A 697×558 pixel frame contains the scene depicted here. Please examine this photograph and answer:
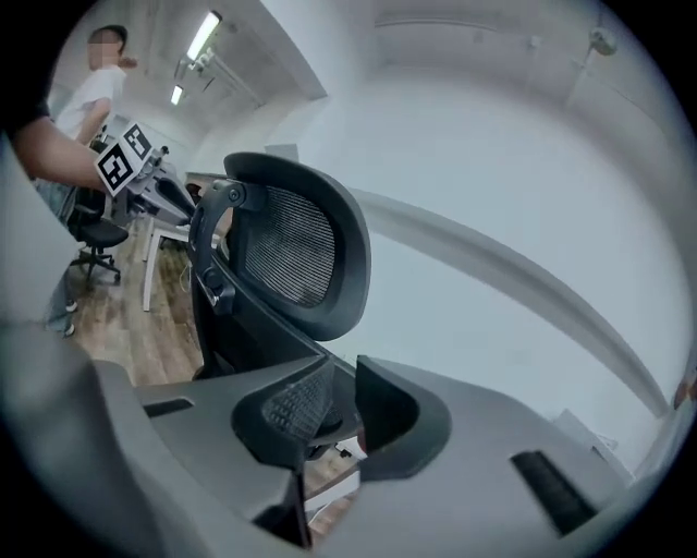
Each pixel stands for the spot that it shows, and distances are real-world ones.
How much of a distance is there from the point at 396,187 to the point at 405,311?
66.5cm

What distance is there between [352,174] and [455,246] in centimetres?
72.5

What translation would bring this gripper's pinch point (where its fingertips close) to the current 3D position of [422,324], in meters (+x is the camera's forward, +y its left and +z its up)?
(0.726, -0.401, -0.207)

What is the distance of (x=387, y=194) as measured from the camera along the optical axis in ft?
2.620

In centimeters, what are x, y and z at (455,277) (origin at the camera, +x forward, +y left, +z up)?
(79.4, -57.1, -0.6)

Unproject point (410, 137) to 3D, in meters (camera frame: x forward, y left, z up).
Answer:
(0.782, -0.363, 0.830)

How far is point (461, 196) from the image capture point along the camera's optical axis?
0.659 meters

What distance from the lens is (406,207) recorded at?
0.807 metres

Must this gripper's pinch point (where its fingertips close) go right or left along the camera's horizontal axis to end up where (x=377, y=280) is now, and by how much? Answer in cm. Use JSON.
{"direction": "right", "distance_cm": 17.0}

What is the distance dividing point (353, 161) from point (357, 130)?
1.022 ft

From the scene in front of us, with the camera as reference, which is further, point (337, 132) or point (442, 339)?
point (337, 132)

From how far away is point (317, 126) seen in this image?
2.936 ft

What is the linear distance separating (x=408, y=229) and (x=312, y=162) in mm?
816

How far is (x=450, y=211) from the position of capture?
0.675 meters

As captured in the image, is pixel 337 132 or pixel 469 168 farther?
pixel 337 132

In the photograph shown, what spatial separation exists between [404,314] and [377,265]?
322 millimetres

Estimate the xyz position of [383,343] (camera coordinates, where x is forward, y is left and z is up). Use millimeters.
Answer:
(896, -198, -388)

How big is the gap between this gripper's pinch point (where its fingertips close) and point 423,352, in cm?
89.4

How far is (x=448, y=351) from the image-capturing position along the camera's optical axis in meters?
0.762

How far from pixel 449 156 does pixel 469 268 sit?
2.037 ft

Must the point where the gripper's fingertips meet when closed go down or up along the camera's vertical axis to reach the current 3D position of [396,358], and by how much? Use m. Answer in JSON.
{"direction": "down", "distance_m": 0.411}

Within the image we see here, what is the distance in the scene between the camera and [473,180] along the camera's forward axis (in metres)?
0.639

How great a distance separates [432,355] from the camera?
0.789 metres

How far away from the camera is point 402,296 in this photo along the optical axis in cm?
88.9

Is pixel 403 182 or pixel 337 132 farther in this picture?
pixel 337 132
